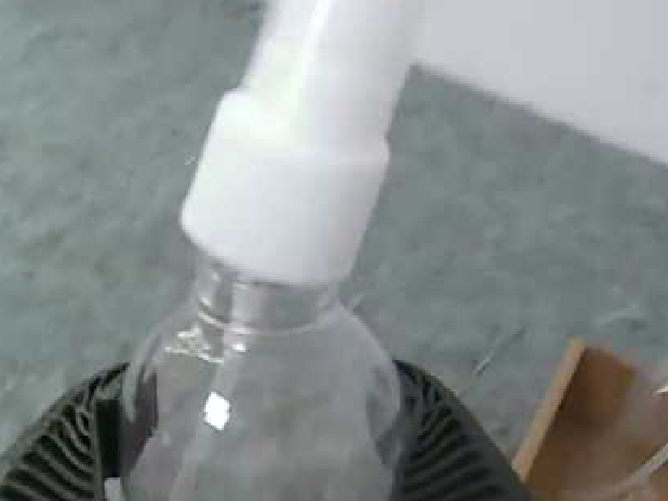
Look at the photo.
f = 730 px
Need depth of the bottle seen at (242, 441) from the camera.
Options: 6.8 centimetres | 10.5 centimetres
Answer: 10.5 centimetres
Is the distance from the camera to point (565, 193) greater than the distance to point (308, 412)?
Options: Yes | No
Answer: Yes
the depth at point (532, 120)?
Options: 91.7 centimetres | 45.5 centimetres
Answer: 45.5 centimetres
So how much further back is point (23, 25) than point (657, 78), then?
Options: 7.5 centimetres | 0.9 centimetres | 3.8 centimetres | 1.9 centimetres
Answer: 7.5 centimetres
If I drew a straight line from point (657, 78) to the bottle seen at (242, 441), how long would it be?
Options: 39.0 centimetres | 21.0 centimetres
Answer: 39.0 centimetres
